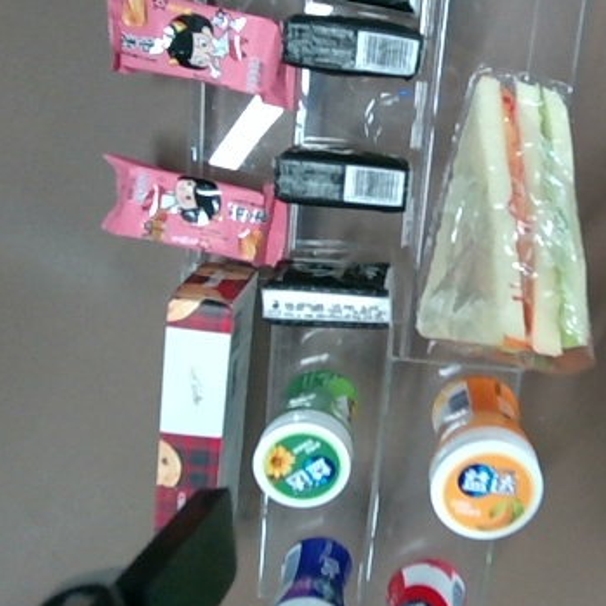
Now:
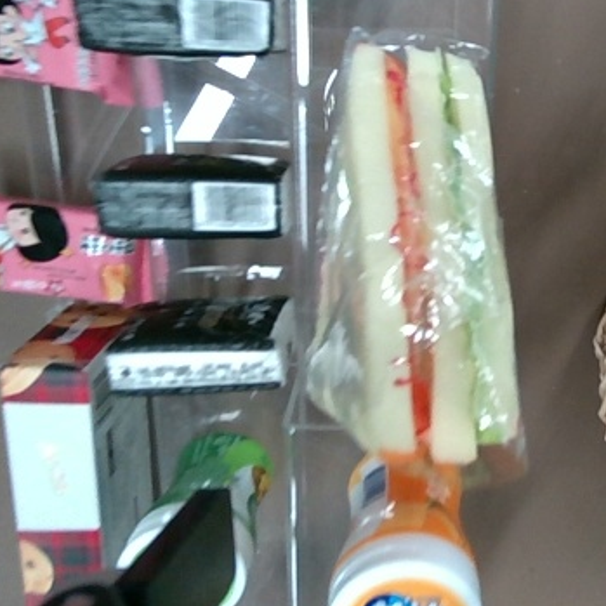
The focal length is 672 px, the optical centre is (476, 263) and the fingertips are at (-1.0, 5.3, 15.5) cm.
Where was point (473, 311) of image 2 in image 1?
[561, 261]
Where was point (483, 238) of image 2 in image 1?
[568, 215]
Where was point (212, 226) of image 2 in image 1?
[356, 199]
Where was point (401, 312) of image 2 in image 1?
[515, 255]
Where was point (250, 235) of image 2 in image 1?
[381, 209]
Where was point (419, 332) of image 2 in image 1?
[527, 269]
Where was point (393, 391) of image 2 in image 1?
[512, 302]
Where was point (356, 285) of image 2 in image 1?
[485, 235]
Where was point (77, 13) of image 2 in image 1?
[284, 38]
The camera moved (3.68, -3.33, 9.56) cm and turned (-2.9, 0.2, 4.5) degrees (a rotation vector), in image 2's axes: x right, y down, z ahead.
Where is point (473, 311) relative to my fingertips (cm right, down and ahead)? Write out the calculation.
In image 1: (561, 261)
Lens distortion: small
With the camera's turn undone = (561, 261) rotated by (2.9, -0.2, -4.5) degrees = (557, 220)
Shift in y = 220 - 311 = -91 px
Pixels from centre = 220 - 263 = -43 px
Depth = (focal length × move down - pixels from centre × move ahead) / shift = (672 × (-3.33) - (-43) × 9.56) / (-91) = (-2237.76 - (-411.08)) / (-91) = -1826.68 / (-91) = 20.1 cm
Right of the camera = (x - centre x) × depth / focal length = (473 - 476) × 20.1 / 672 = -0.1 cm
Down from the camera = (y - centre y) × depth / focal length = (311 - 263) × 20.1 / 672 = 1.4 cm
Offset = (right, down, depth) - fingertips = (-0.1, 1.4, 20.1) - (-1.0, 5.3, 15.5) = (0.9, -3.9, 4.6) cm
Between the fingers? no
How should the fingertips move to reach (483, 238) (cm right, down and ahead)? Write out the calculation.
In image 1: (568, 215)
Lens distortion: small
With the camera's turn undone = (568, 215) rotated by (2.9, -0.2, -4.5) degrees = (561, 174)
Shift in x = 561 - 483 = 78 px
Pixels from centre = 561 - 476 = 85 px
Depth = (focal length × move right - pixels from centre × move ahead) / shift = (672 × 3.68 - 85 × 9.56) / 78 = (2472.96 - 812.6) / 78 = 1660.36 / 78 = 21.3 cm
Right of the camera = (x - centre x) × depth / focal length = (483 - 476) × 21.3 / 672 = 0.2 cm
Down from the camera = (y - centre y) × depth / focal length = (238 - 263) × 21.3 / 672 = -0.8 cm
Offset = (right, down, depth) - fingertips = (0.2, -0.8, 21.3) - (-1.0, 5.3, 15.5) = (1.2, -6.1, 5.8) cm
Between the fingers? no
